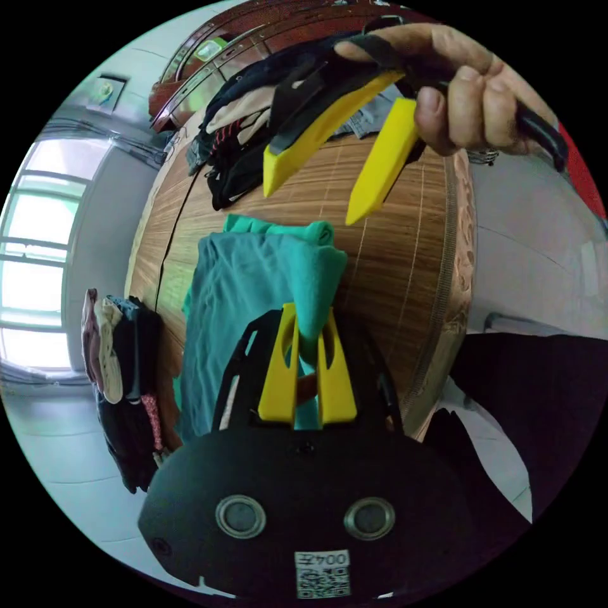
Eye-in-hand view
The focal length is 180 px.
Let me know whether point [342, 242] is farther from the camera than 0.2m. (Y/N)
N
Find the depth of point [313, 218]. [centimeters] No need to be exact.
About 15cm
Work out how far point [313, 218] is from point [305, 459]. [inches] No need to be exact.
About 7in
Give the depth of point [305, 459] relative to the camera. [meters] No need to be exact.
About 0.04m
